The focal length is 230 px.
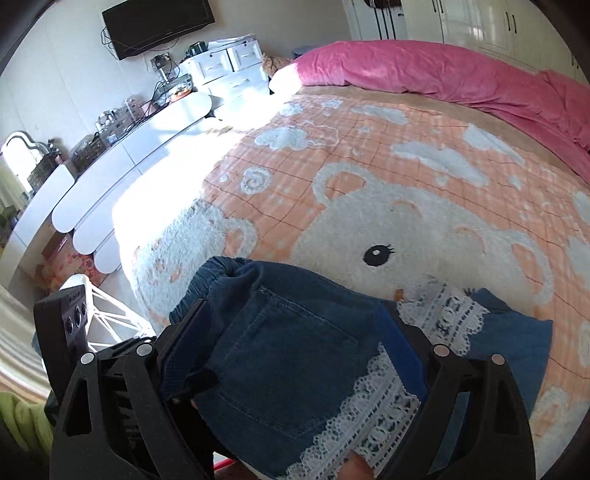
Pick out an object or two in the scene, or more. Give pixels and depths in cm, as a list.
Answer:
- back pocket (291, 362): 15.8 cm

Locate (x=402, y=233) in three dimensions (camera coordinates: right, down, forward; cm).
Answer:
(12.6, -1.2, 23.8)

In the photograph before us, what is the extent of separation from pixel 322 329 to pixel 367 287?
69mm

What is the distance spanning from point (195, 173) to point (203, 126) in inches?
38.18

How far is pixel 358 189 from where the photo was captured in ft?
0.977

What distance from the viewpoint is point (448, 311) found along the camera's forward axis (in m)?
0.135

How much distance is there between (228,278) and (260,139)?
39.1 centimetres

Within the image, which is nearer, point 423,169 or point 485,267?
point 485,267

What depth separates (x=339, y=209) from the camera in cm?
28.4

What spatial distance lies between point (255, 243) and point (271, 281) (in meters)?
0.102

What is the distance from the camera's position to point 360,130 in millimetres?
403

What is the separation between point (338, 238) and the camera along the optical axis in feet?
0.837

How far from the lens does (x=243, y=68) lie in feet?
3.884

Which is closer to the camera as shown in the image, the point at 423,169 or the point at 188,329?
the point at 188,329

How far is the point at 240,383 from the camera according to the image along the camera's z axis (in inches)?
5.95

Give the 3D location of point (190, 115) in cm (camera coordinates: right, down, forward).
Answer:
(-60.8, -75.9, 108.6)

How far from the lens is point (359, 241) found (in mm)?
247

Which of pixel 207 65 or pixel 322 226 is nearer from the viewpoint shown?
pixel 322 226
